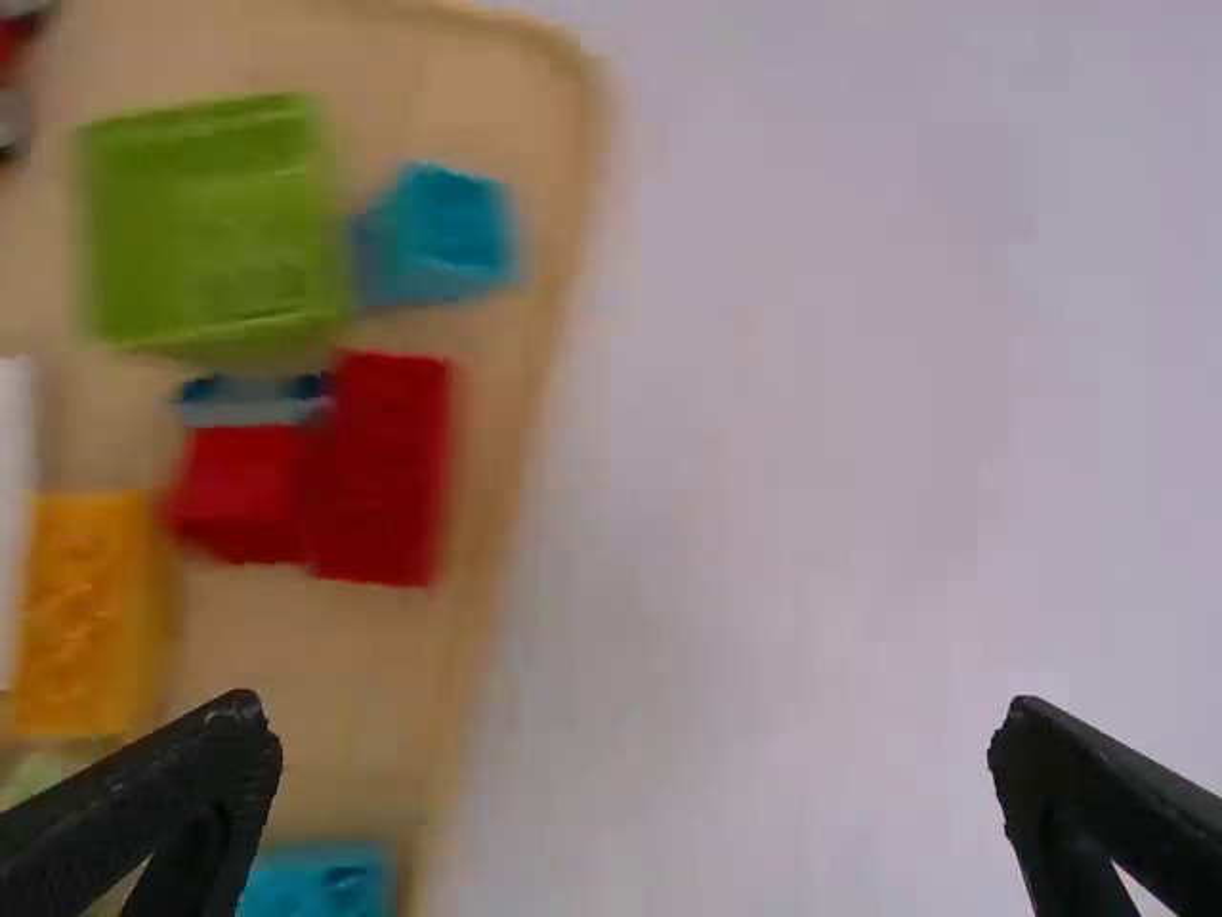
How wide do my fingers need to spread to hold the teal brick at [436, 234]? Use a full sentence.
The teal brick at [436, 234] is roughly 0.050 metres across.
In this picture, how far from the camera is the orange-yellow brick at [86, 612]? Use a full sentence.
The orange-yellow brick at [86, 612] appears at a camera distance of 0.204 metres.
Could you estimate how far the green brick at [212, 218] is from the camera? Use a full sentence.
The green brick at [212, 218] is at a depth of 0.217 metres.
